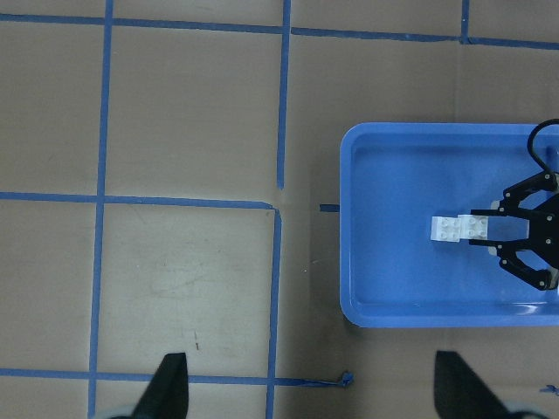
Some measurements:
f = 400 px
tool tip to the blue tray seen at x=406, y=174 = 44.2 centimetres.
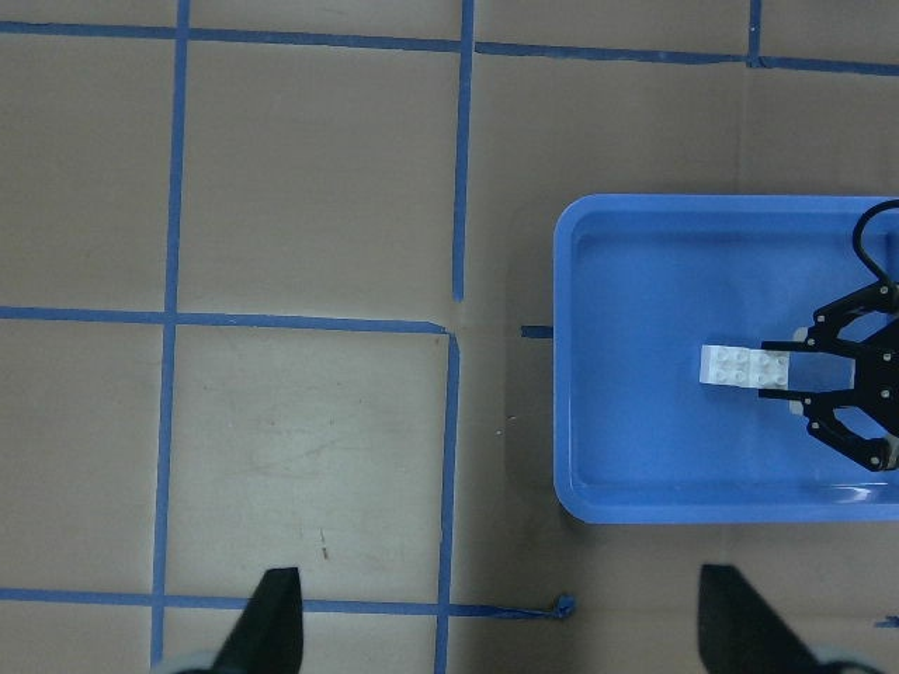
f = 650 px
tool tip to the blue tray seen at x=663, y=277 = 44.6 centimetres.
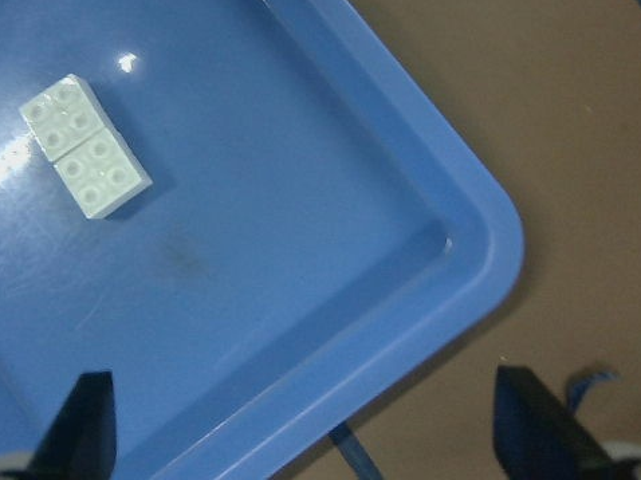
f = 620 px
tool tip to the blue tray seen at x=319, y=235 = 14.3 centimetres.
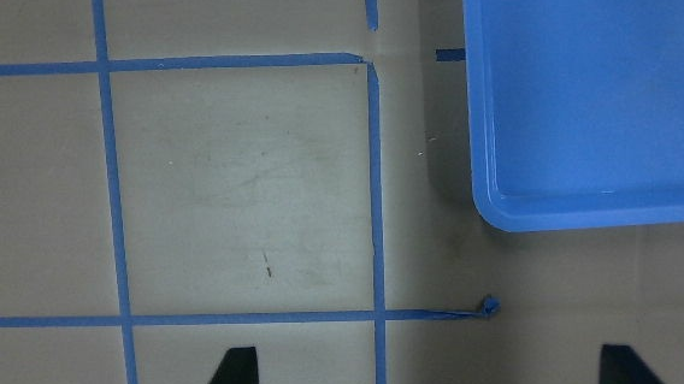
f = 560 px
tool tip to the blue tray seen at x=619, y=16 = 41.5 centimetres.
